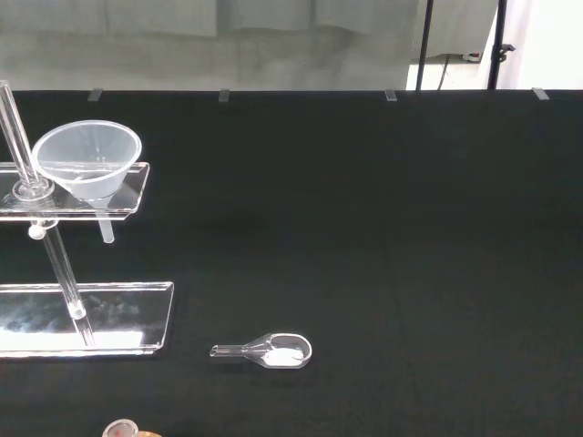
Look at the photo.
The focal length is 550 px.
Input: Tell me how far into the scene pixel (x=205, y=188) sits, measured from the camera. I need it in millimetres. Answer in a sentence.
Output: It's roughly 814 mm from the lens.
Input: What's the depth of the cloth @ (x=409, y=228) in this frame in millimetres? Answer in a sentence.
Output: I'd estimate 757 mm.
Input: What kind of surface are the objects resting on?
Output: A flat black surface
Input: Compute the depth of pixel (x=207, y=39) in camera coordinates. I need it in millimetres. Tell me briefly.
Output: 1316 mm.
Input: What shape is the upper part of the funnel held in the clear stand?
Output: It is cone-shaped, with a wide round opening at the top.
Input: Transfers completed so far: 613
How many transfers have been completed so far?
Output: So far, 613 transfers have been completed.
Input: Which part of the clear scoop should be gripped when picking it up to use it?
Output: Handle
